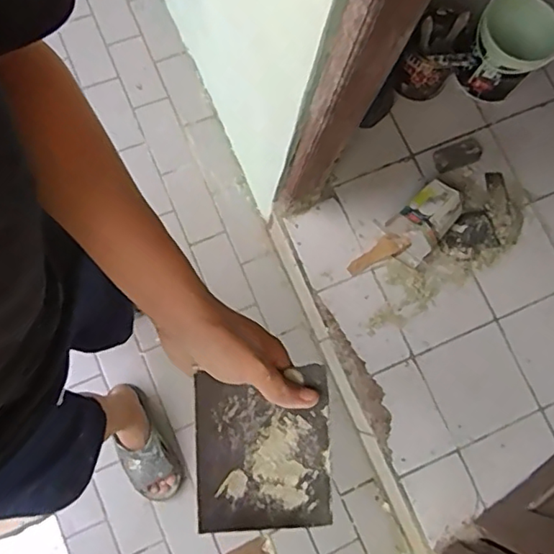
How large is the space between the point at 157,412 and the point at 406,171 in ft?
2.687

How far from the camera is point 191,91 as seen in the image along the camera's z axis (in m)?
1.522

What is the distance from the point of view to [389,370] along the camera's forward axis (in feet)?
4.168

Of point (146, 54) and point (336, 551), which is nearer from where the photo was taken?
point (336, 551)

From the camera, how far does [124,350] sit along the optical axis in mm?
1379

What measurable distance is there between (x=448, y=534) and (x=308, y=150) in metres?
0.846

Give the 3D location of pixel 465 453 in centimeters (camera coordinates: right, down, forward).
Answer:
(40.5, 37.8, 125.3)

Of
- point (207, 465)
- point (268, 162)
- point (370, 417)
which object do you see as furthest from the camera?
point (268, 162)

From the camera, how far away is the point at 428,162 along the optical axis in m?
1.367

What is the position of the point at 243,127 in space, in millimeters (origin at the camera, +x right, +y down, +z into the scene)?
(-88, -392, 1486)

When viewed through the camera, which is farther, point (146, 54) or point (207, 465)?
point (146, 54)

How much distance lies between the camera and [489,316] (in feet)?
4.364

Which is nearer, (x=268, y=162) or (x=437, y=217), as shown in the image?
(x=437, y=217)

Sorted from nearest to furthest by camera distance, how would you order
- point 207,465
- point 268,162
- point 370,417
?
point 207,465 < point 370,417 < point 268,162

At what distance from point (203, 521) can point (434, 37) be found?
1230 mm

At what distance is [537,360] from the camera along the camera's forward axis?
132.0 centimetres

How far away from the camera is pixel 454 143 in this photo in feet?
4.498

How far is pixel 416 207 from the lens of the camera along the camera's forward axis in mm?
1298

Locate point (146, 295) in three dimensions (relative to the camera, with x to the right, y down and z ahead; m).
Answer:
(-0.100, 0.014, 0.435)

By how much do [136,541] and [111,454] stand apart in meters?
0.198

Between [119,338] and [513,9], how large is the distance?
1121 millimetres

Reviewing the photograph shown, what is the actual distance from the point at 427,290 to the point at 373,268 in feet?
0.434

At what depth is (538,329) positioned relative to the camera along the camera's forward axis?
52.80 inches
